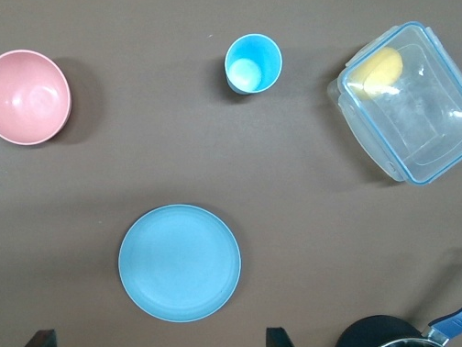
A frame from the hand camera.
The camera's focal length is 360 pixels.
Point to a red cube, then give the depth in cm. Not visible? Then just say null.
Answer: null
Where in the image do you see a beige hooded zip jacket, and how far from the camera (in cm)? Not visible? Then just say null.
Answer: null
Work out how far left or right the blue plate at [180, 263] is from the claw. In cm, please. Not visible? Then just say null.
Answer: 0.4 to the right
